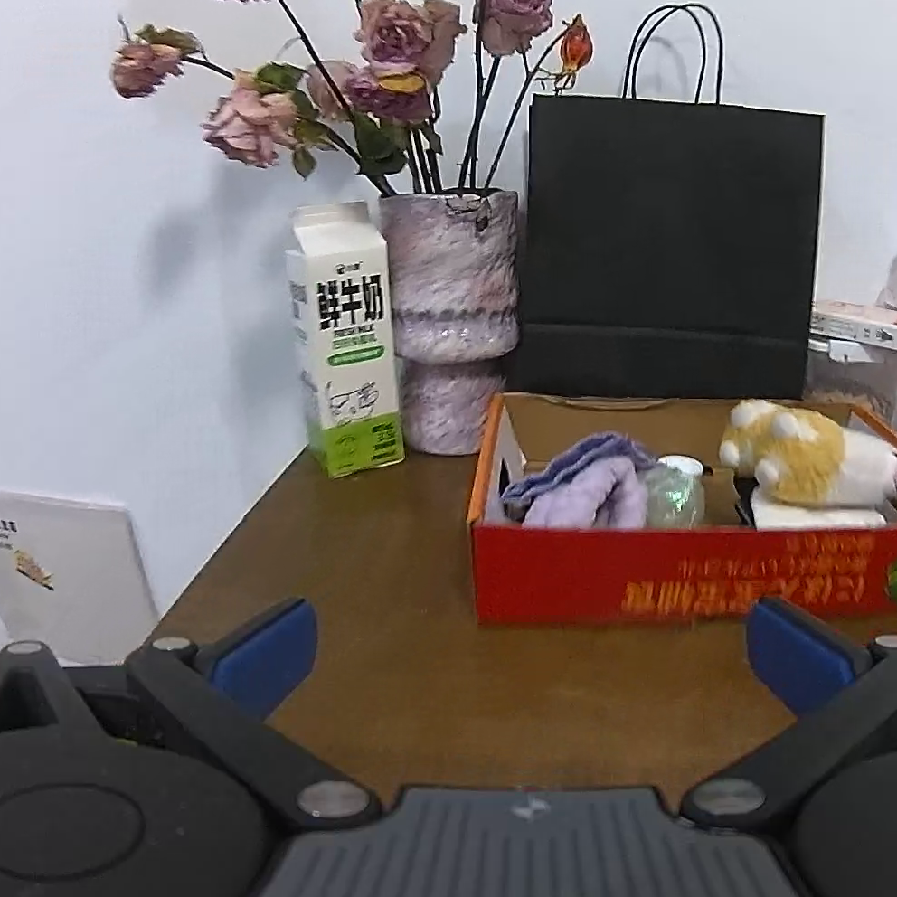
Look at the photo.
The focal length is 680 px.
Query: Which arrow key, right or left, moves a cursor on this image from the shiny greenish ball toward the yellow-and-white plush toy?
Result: right
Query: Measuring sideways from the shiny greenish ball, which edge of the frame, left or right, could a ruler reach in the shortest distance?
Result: right
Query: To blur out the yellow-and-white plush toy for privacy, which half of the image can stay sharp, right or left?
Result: left
